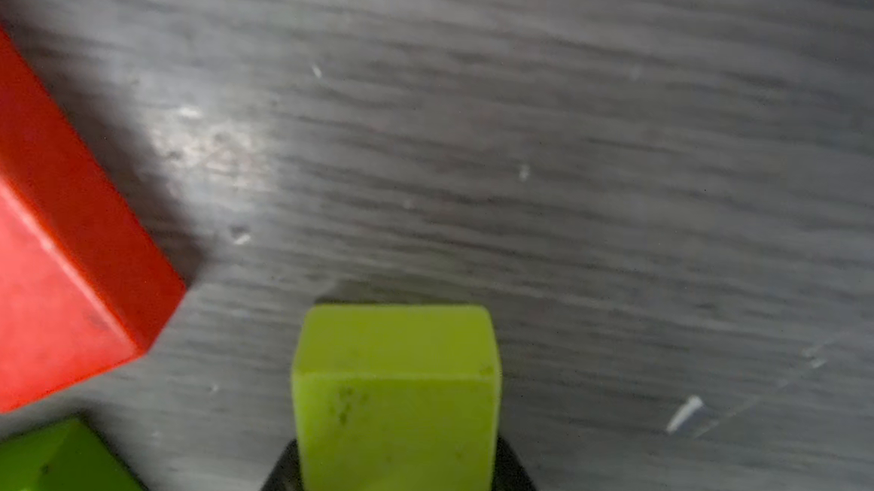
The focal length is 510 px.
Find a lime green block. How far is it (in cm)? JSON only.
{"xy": [397, 369], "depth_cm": 7.2}
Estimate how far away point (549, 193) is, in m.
0.071
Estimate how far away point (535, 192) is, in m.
0.071
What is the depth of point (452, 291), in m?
0.078
